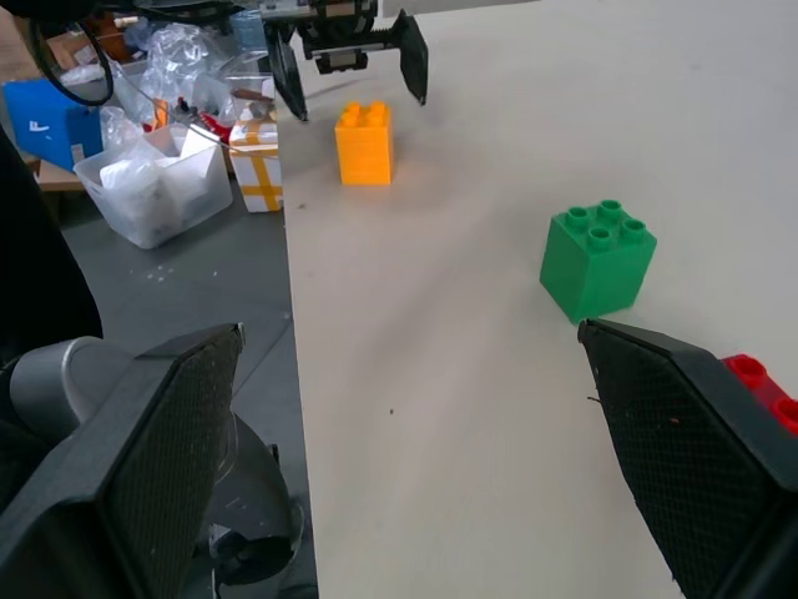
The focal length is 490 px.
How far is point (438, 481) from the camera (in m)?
0.167
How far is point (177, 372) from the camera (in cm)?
7.3
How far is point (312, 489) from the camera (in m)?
0.167
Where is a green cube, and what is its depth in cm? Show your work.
Position in the image: (600, 248)
Endpoints: (542, 272), (655, 244)
Span in the image = sqrt((655 - 542)^2 + (272 - 244)^2) = 116 px
True span ≈ 4.8 cm
Distance = focal length * true span / span in the image = 490 * 4.8 / 116 = 20.3 cm
